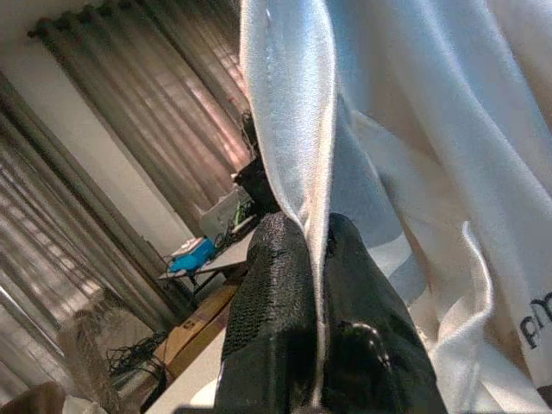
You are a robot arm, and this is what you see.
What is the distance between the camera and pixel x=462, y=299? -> It's roughly 10.6 centimetres from the lens.
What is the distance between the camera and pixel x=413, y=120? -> It's roughly 10.5 centimetres from the lens.
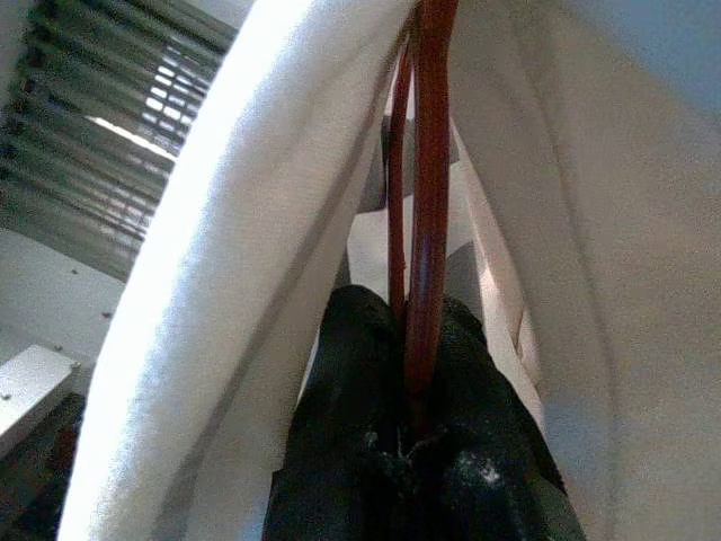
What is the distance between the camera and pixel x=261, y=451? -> It's roughly 6.5 centimetres from the lens.
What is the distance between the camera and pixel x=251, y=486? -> It's roughly 6.6 centimetres from the lens.
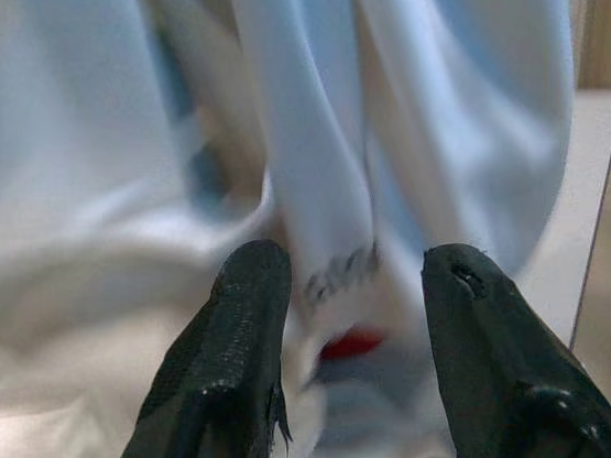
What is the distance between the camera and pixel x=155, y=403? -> It's roughly 6.0 centimetres from the lens.
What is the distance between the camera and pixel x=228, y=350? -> It's roughly 6.4 centimetres from the lens.
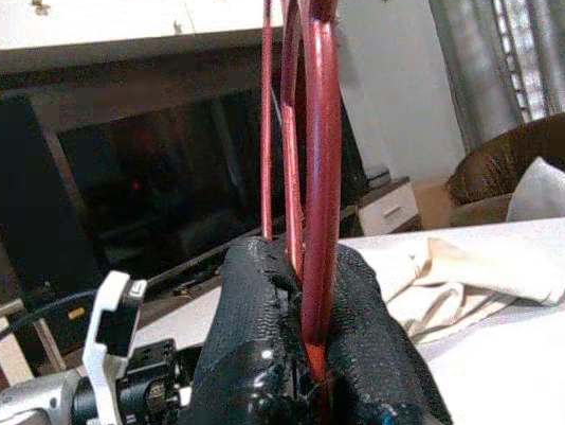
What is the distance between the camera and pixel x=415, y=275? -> It's roughly 58.7 centimetres from the lens.
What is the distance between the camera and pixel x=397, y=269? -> It's roughly 59.6 centimetres from the lens.
